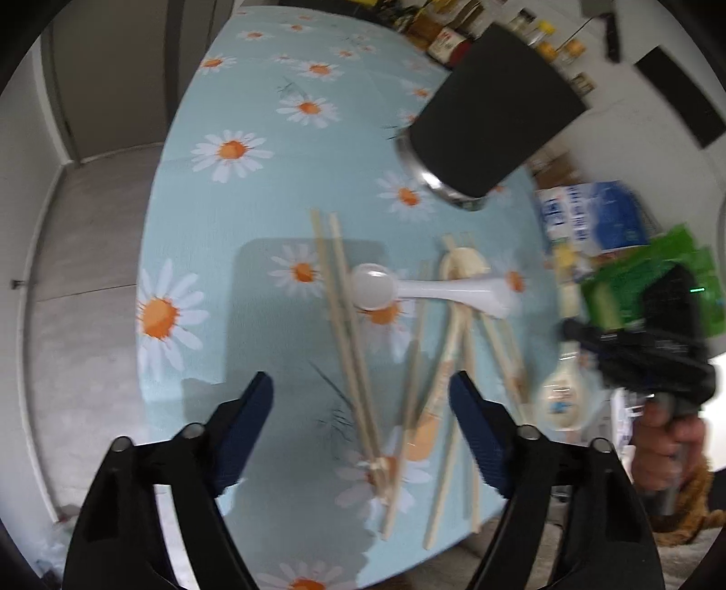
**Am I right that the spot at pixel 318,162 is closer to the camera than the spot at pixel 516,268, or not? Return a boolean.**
True

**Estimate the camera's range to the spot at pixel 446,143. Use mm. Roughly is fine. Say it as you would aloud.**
Two hundred three millimetres

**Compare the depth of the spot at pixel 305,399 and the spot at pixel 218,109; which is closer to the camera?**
The spot at pixel 305,399

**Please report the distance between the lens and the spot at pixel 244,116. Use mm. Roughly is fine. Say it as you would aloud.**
One hundred eighty-eight millimetres

